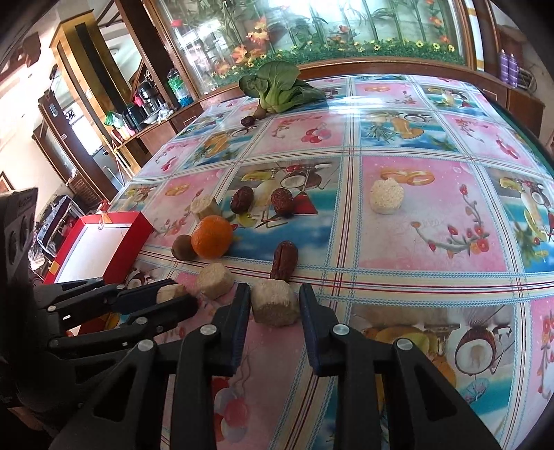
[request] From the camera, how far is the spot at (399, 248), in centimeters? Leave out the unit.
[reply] 11.9
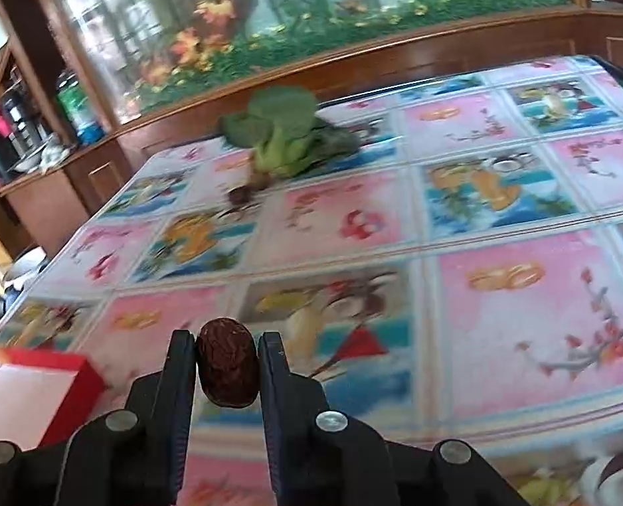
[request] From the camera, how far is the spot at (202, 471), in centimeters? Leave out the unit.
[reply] 18.2
